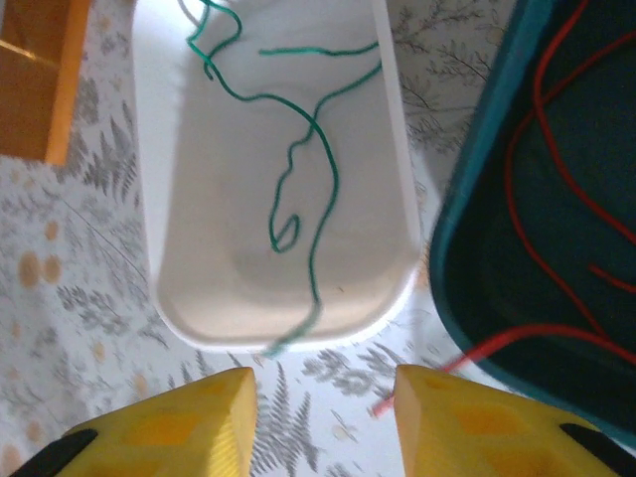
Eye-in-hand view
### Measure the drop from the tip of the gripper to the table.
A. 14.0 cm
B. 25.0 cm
A

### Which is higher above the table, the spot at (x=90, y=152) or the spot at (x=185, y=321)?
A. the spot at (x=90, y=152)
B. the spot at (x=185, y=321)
B

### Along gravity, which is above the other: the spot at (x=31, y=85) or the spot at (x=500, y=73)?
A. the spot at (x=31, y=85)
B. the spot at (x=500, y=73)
B

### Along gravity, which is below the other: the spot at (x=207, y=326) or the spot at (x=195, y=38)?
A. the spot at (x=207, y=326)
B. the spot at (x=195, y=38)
B

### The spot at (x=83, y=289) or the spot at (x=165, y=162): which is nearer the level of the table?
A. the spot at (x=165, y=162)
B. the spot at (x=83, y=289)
B

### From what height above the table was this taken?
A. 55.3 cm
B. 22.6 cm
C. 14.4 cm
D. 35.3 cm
B

